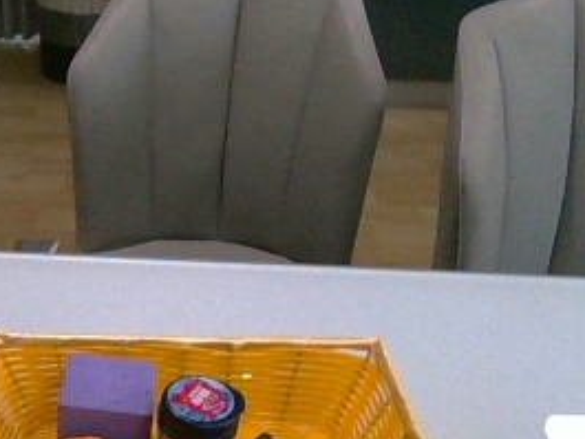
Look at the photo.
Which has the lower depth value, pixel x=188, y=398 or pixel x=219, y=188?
It looks like pixel x=188, y=398 is nearer.

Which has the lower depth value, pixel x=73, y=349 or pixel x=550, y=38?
It looks like pixel x=73, y=349 is nearer.

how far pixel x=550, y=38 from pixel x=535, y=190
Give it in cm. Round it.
Straight line: 18 cm.

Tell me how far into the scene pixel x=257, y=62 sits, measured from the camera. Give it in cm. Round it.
Roughly 116 cm.

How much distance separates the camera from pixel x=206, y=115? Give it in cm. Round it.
120 cm or so.

